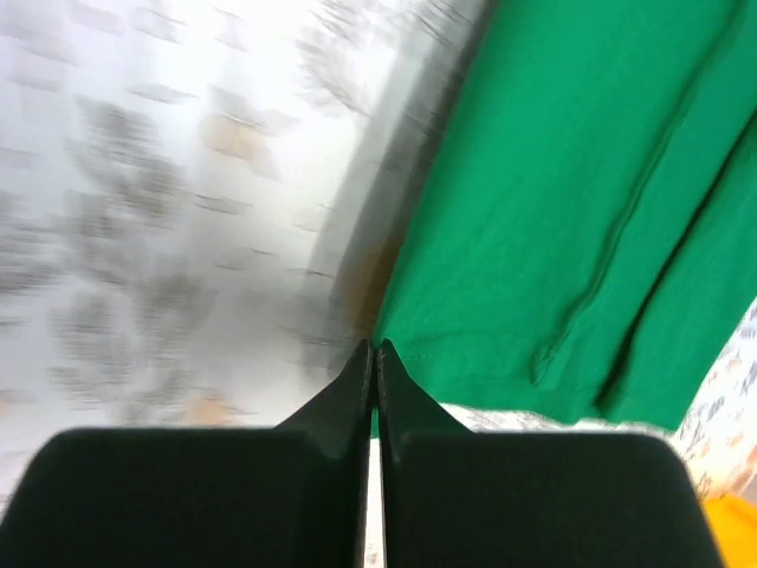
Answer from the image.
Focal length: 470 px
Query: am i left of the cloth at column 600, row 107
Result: yes
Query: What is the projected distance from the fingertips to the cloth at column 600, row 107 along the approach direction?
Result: approximately 0.077 m
